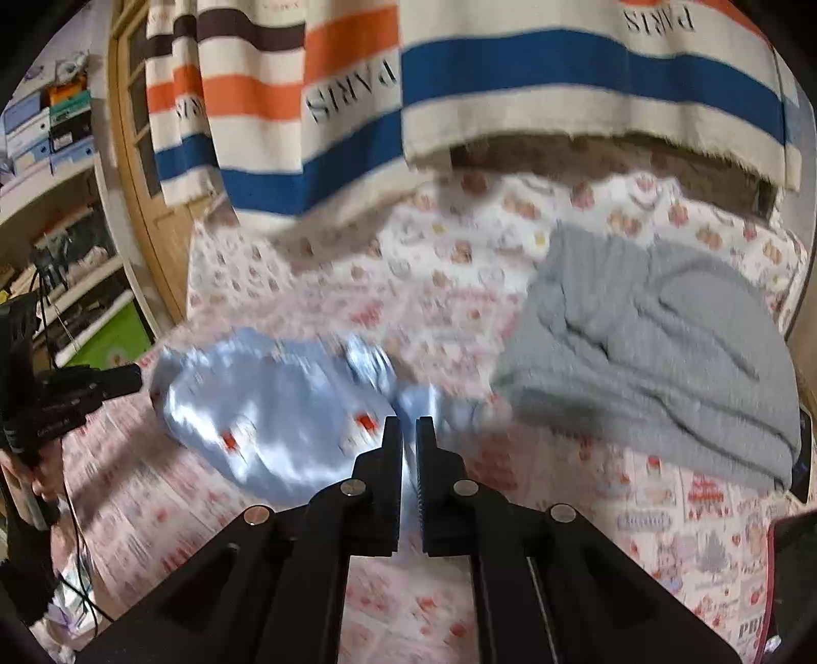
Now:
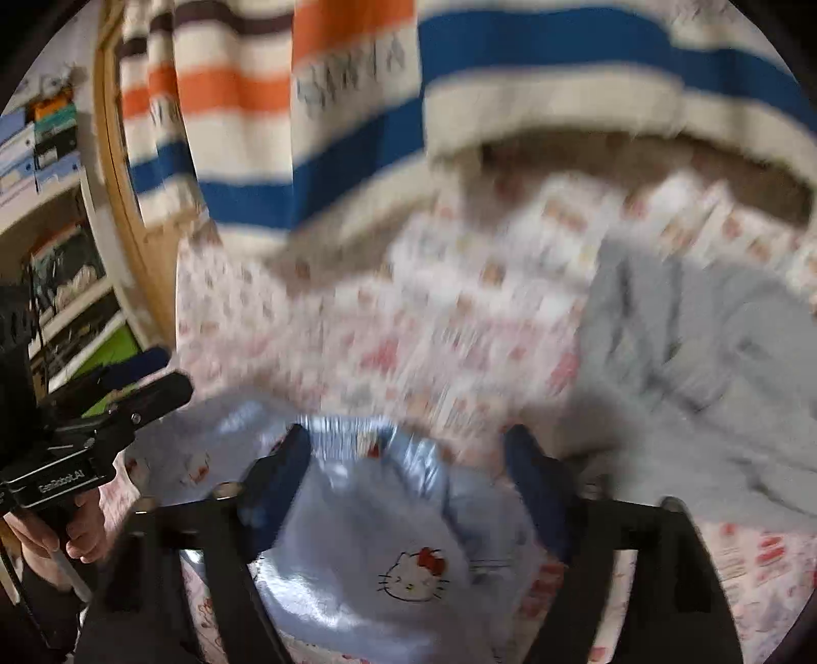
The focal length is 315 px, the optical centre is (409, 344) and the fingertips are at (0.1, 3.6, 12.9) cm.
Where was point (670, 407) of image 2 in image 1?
[587, 348]
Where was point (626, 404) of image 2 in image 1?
[550, 345]
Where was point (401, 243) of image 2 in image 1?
[387, 229]
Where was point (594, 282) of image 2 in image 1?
[545, 259]
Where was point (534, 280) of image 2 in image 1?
[496, 259]
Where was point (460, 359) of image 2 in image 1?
[429, 317]
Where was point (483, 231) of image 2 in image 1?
[452, 219]
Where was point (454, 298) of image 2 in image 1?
[430, 273]
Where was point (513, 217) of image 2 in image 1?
[478, 207]
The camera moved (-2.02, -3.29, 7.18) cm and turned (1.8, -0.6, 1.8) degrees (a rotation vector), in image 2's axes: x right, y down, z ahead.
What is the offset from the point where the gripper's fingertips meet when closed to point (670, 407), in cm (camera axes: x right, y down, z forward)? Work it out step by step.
Match in image 1: (587, 348)
Lens distortion: too large to triangulate
Depth ≈ 13.4 cm
Right of the camera ≈ 15.3 cm
Down from the camera ≈ 3.7 cm
From the fingertips = (right, down, depth) - fingertips = (15.3, 3.7, 13.4) - (0.1, 3.6, 12.9) = (15.2, 0.1, 0.5) cm
Is that point where the fingertips would close? no
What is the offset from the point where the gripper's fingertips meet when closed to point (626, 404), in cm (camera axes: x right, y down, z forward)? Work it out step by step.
Match in image 1: (550, 345)
Lens distortion: too large to triangulate
Depth ≈ 15.4 cm
Right of the camera ≈ 13.1 cm
Down from the camera ≈ 3.7 cm
From the fingertips = (right, down, depth) - fingertips = (13.1, 3.7, 15.4) - (0.1, 3.6, 12.9) = (13.0, 0.1, 2.5) cm
Is that point where the fingertips would close? no
